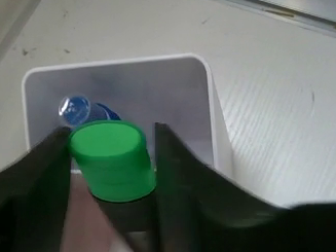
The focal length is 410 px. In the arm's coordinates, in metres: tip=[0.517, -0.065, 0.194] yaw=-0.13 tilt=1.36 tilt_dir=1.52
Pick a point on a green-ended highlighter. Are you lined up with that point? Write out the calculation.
Green-ended highlighter: pixel (108, 160)
Going straight down, the gripper lands at: (112, 134)
Gap right in the image ≈ 0.004 m
Gap up in the image ≈ -0.013 m
Image right, in the arm's axes = (cos(yaw), sin(yaw)) = (cos(-0.13), sin(-0.13)) = (0.992, -0.130)
Image up, in the arm's axes = (-sin(yaw), cos(yaw)) = (0.130, 0.992)
Move = gap right · image right + gap up · image up = 0.004 · (0.992, -0.130) + (-0.013) · (0.130, 0.992) = (0.002, -0.013) m
New position = tip + move = (0.517, -0.065) + (0.002, -0.013) = (0.519, -0.078) m
Distance to move = √(0.002² + (-0.013)²) = 0.013 m
Lined up (within 0.02 m)? 0.013 < 0.02, so yes
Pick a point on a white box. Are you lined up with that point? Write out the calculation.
White box: pixel (208, 102)
Going straight down, the gripper lands at: (112, 134)
Gap right in the image ≈ 0.028 m
Gap up in the image ≈ 0.030 m
Image right, in the arm's axes = (cos(yaw), sin(yaw)) = (cos(-0.13), sin(-0.13)) = (0.992, -0.130)
Image up, in the arm's axes = (-sin(yaw), cos(yaw)) = (0.130, 0.992)
Move = gap right · image right + gap up · image up = 0.028 · (0.992, -0.130) + 0.030 · (0.130, 0.992) = (0.032, 0.026) m
New position = tip + move = (0.517, -0.065) + (0.032, 0.026) = (0.549, -0.039) m
Distance to move = √(0.032² + 0.026²) = 0.041 m
Lined up (within 0.02 m)? 0.041 ≥ 0.02, so no
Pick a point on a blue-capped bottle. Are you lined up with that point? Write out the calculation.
Blue-capped bottle: pixel (74, 108)
Going straight down, the gripper lands at: (112, 134)
Gap right in the image ≈ -0.031 m
Gap up in the image ≈ 0.026 m
Image right, in the arm's axes = (cos(yaw), sin(yaw)) = (cos(-0.13), sin(-0.13)) = (0.992, -0.130)
Image up, in the arm's axes = (-sin(yaw), cos(yaw)) = (0.130, 0.992)
Move = gap right · image right + gap up · image up = -0.031 · (0.992, -0.130) + 0.026 · (0.130, 0.992) = (-0.027, 0.030) m
New position = tip + move = (0.517, -0.065) + (-0.027, 0.030) = (0.490, -0.035) m
Distance to move = √((-0.027)² + 0.030²) = 0.040 m
Lined up (within 0.02 m)? 0.040 ≥ 0.02, so no
